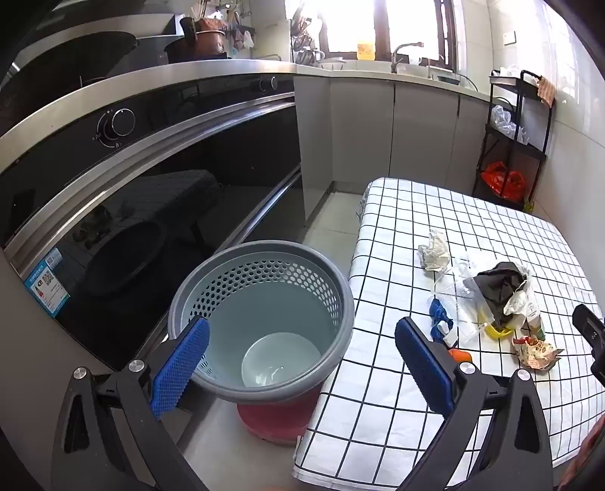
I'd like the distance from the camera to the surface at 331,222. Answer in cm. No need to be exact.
122

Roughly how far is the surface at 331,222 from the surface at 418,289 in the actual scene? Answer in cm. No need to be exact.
92

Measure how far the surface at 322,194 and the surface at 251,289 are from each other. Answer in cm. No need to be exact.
93

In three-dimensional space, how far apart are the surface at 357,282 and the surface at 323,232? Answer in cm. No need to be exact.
82

